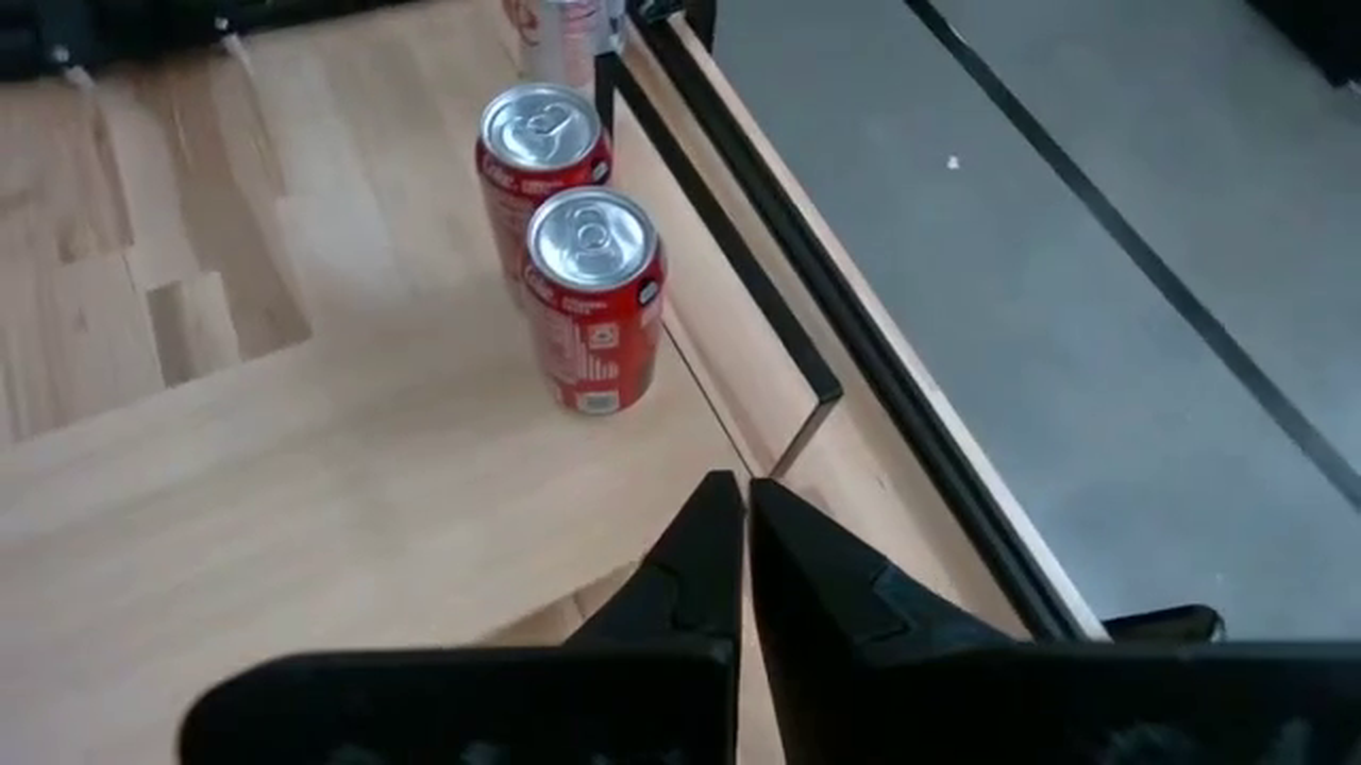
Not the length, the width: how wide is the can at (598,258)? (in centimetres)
6 centimetres

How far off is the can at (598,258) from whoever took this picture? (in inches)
11 inches

